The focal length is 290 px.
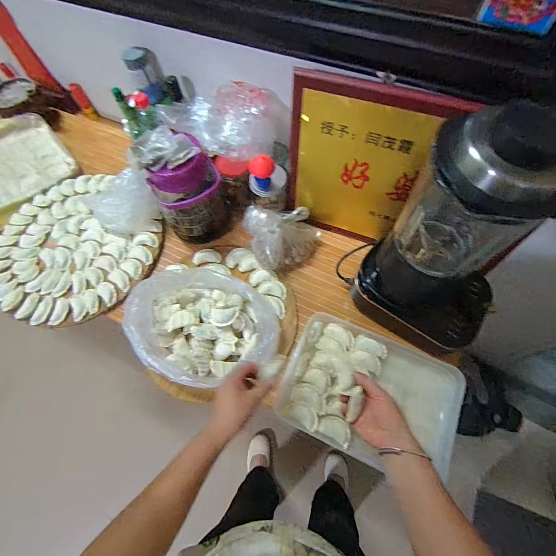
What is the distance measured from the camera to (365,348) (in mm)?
588

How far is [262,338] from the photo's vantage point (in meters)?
0.576

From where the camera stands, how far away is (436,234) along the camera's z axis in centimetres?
48.8

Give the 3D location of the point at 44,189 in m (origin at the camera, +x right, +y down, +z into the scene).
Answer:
(-0.678, -0.256, 0.850)

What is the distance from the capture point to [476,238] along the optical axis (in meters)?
0.471

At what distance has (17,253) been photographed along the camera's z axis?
0.770 m

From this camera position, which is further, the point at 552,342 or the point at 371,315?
the point at 552,342

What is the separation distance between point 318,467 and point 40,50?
1.671 m

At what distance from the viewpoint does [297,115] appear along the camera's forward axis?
1.817ft

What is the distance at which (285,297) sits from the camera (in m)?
0.678

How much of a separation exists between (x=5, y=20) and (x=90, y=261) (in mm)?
760

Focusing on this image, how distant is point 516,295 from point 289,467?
1048 mm

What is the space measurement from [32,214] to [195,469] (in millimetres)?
847

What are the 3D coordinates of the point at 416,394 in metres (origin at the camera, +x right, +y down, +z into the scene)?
(0.269, 0.227, 0.569)

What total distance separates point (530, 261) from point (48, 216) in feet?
4.801

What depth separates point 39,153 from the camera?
890 millimetres

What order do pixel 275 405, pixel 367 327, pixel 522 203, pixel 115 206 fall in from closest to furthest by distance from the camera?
pixel 522 203 < pixel 275 405 < pixel 367 327 < pixel 115 206

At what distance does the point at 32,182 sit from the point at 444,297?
114.7cm

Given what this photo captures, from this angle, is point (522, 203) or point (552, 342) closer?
point (522, 203)

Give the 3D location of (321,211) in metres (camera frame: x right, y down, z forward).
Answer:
(0.112, -0.169, 0.749)

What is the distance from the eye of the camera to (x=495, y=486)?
1.051 meters

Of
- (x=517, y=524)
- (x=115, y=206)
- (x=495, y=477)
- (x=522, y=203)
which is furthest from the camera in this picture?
(x=495, y=477)

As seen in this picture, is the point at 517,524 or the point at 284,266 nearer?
the point at 284,266
